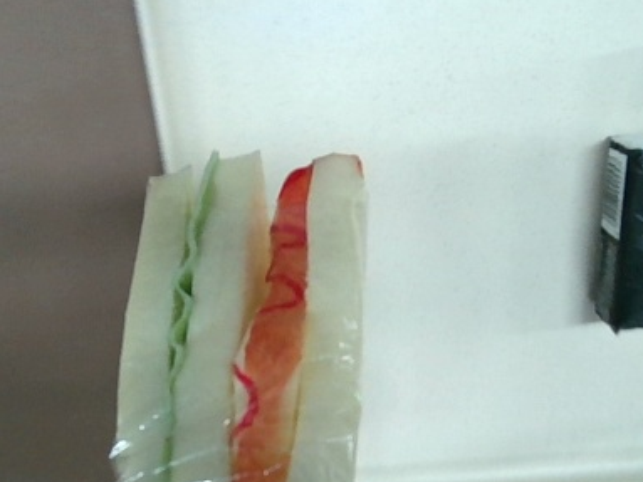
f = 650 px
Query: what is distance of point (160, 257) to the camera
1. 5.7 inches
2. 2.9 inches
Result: 1.
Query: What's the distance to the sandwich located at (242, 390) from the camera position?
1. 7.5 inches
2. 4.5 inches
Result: 2.
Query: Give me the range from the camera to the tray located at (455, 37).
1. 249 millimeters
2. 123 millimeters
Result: 1.
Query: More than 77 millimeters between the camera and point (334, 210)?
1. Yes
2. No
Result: 1.
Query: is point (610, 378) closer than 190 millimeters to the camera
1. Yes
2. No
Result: 2.
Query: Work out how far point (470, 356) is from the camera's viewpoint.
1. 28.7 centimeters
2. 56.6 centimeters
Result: 1.
